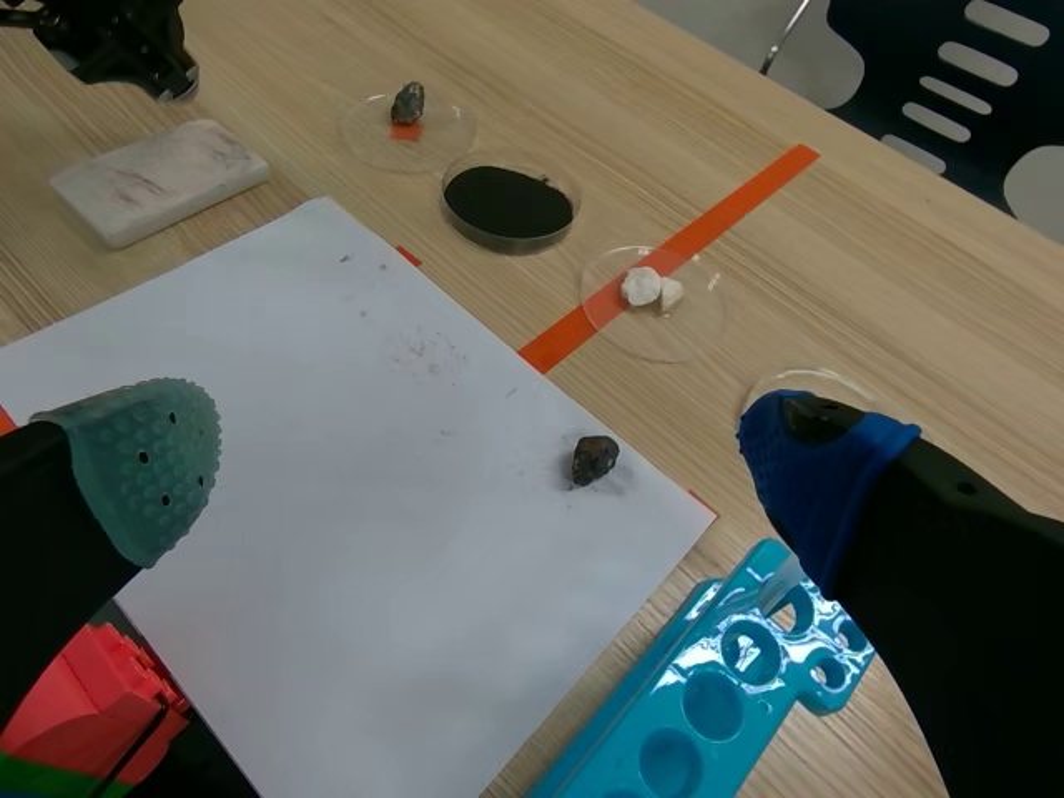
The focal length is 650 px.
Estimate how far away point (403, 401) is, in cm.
32.2
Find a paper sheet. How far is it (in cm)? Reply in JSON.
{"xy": [334, 482], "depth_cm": 29.3}
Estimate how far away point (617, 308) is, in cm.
37.7
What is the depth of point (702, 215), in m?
0.43
